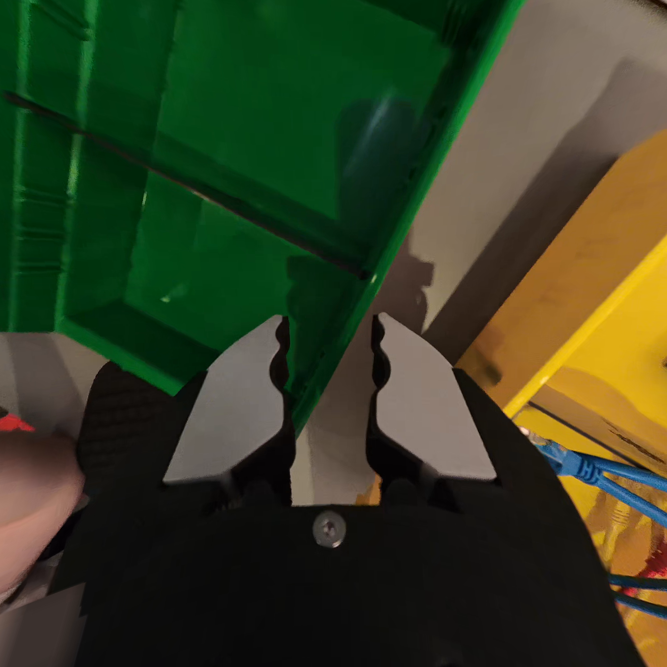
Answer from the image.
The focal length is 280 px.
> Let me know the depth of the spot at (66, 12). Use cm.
14.2 centimeters
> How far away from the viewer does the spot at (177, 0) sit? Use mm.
180 millimeters
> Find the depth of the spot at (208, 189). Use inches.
8.3 inches
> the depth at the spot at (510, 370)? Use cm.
12.6 centimeters
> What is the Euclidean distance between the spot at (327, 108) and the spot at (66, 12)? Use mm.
139 millimeters
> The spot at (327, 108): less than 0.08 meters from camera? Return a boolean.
False
